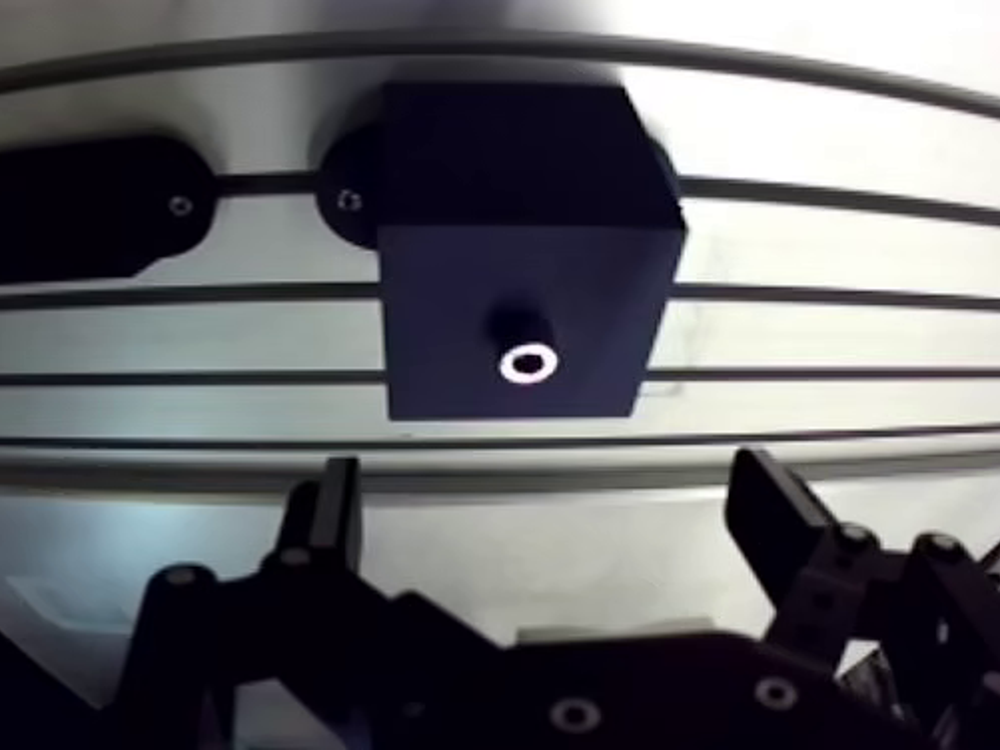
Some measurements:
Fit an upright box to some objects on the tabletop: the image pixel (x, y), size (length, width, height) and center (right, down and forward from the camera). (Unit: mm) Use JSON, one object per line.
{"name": "dark blue box", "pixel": [511, 214], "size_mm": [73, 72, 71], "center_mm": [4, -39, 222]}

